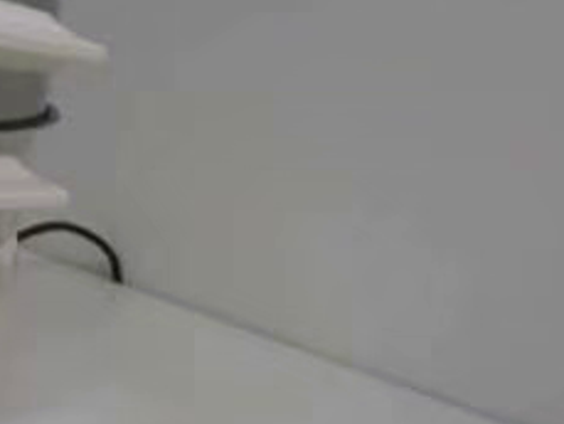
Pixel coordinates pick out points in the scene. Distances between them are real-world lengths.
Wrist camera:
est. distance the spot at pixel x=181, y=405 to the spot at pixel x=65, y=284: 20.2 cm
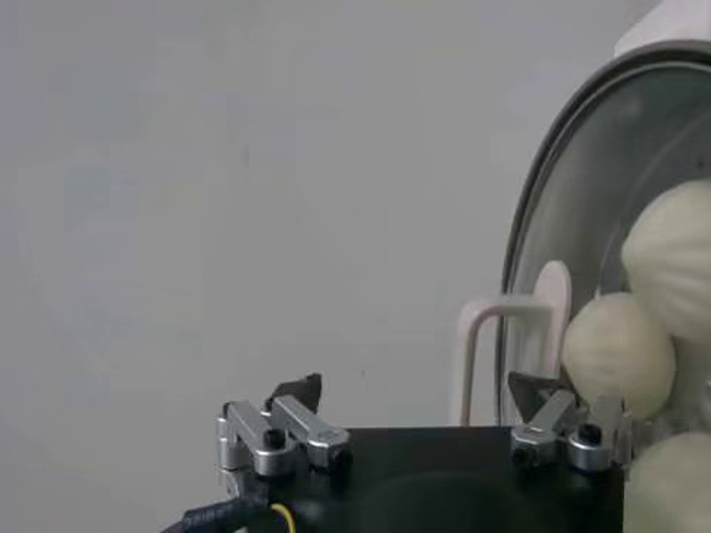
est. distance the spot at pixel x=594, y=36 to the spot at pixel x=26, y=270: 64.8 cm
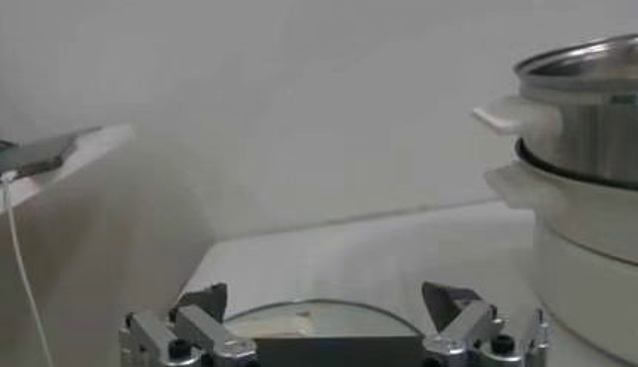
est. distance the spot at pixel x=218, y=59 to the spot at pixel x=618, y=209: 53.0 cm
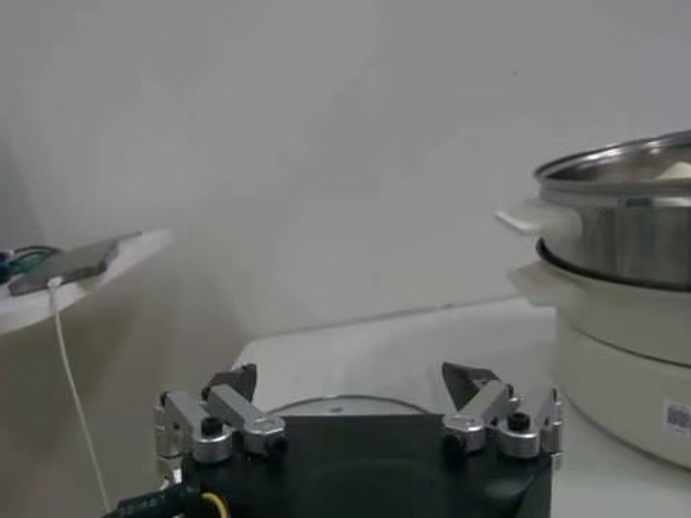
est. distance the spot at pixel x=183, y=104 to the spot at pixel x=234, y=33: 12.5 cm
